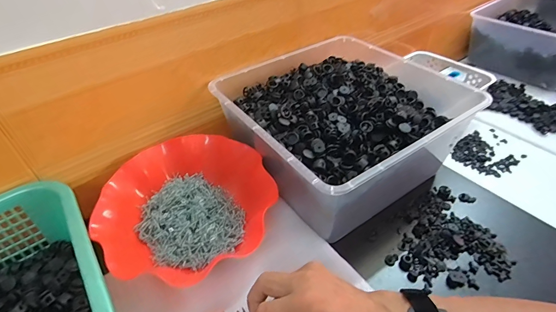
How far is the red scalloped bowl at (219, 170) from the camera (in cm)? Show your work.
Edges: (97, 201), (277, 201)
Real span: about 24.5 cm
Span in pixels = 277 - 97 = 180 px
Focal length: about 330 px
Depth = focal length * real span / span in pixels = 330 * 24.5 / 180 = 44.9 cm
